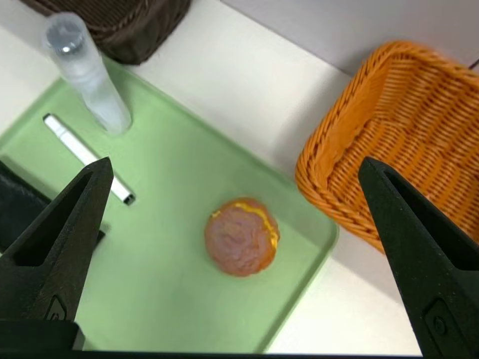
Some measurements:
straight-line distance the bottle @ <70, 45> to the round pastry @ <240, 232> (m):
0.21
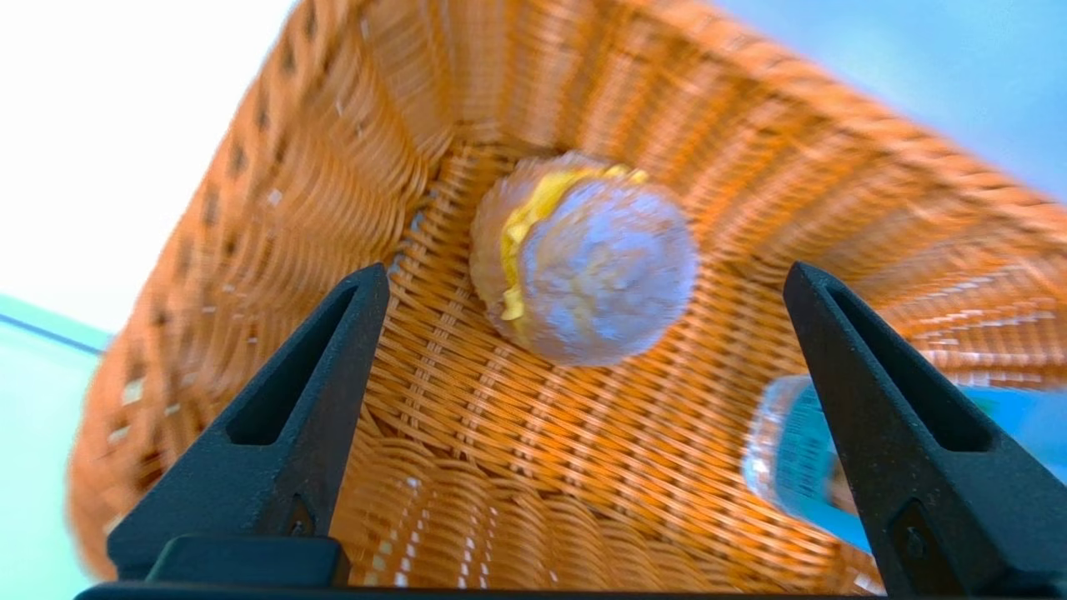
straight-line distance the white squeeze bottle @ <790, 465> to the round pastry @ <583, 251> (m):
0.11
